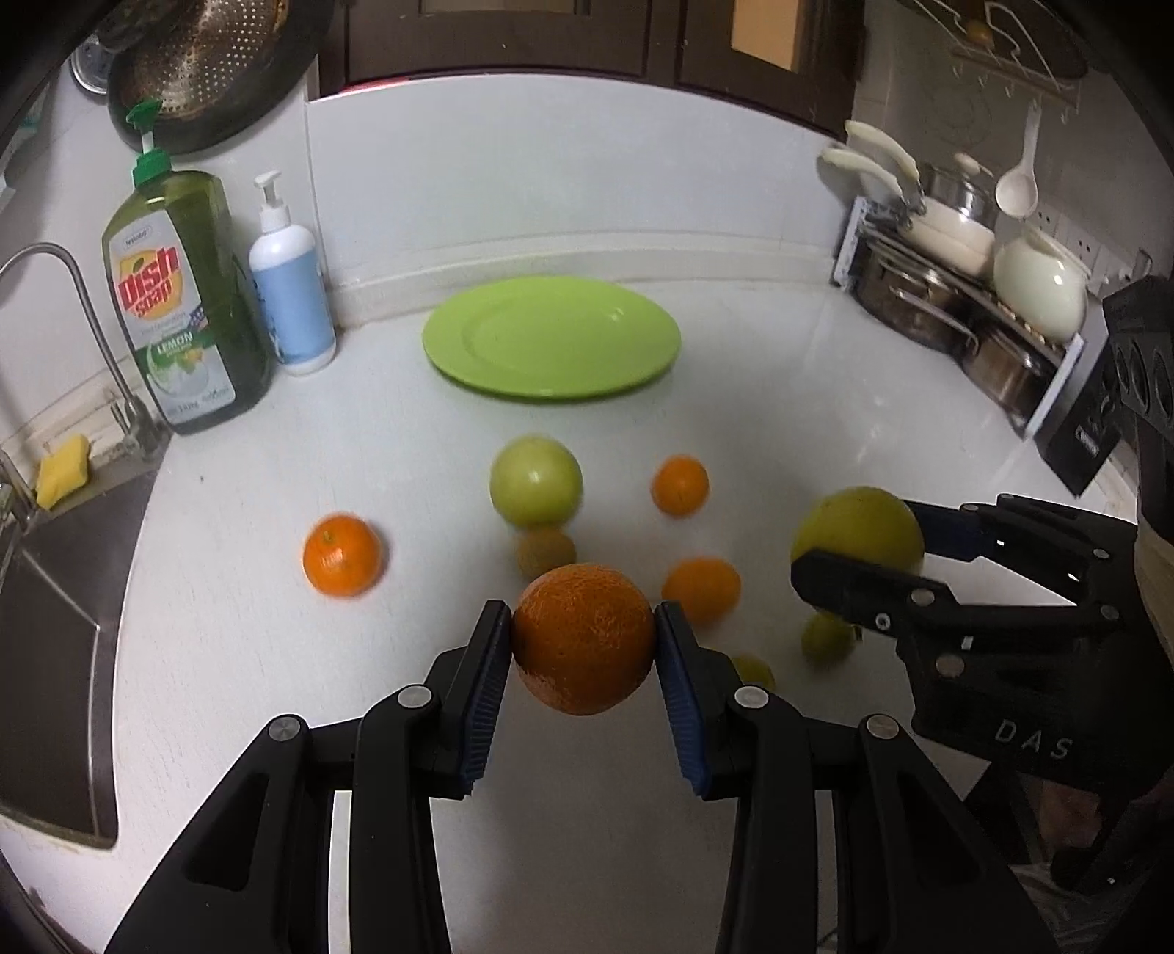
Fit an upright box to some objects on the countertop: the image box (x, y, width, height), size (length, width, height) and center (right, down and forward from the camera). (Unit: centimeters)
green apple: [489, 435, 94, 93]; [4.3, 3.3, 4.4]; [-2.6, 1.0, 23.0] cm

